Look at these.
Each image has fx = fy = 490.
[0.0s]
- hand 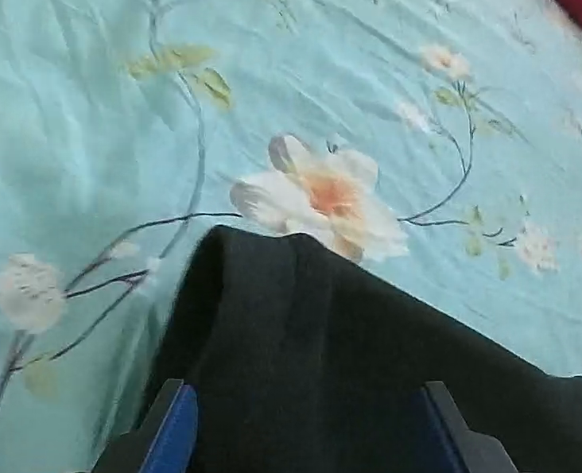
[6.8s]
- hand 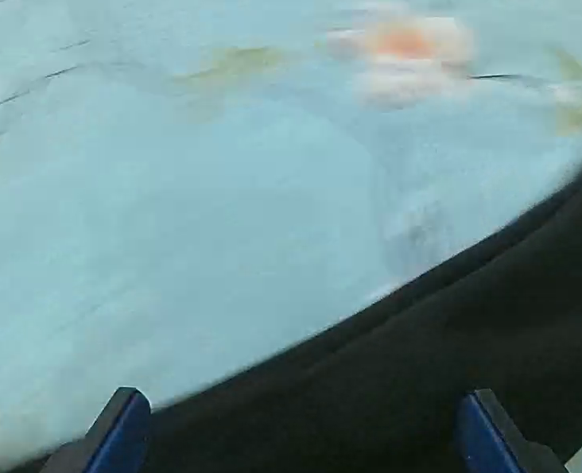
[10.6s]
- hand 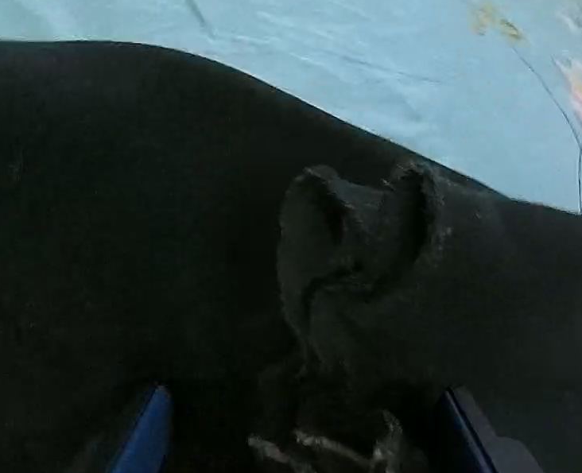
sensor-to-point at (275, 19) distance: 0.21 metres
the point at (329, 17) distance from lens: 0.23 metres
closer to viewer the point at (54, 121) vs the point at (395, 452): The point at (395, 452)
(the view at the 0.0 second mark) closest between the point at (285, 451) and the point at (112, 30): The point at (285, 451)
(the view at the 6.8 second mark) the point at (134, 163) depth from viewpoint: 0.24 metres
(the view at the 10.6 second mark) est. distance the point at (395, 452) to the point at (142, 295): 0.08 metres
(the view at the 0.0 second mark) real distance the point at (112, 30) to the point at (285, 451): 0.25 metres
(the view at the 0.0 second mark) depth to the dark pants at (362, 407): 0.19 metres
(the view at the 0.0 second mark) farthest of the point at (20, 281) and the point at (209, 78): The point at (209, 78)
